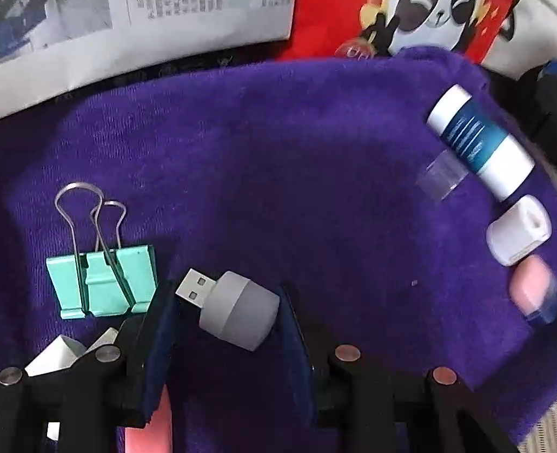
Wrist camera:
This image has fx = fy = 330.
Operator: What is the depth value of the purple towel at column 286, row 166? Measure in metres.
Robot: 0.166 metres
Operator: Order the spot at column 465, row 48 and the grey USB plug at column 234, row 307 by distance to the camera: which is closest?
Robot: The grey USB plug at column 234, row 307
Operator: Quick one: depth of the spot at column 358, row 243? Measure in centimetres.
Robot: 15.3 centimetres
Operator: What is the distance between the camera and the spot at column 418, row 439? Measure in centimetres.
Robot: 6.5 centimetres
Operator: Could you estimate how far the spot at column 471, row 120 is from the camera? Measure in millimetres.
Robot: 175 millimetres
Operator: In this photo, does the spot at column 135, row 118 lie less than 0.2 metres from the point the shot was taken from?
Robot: Yes
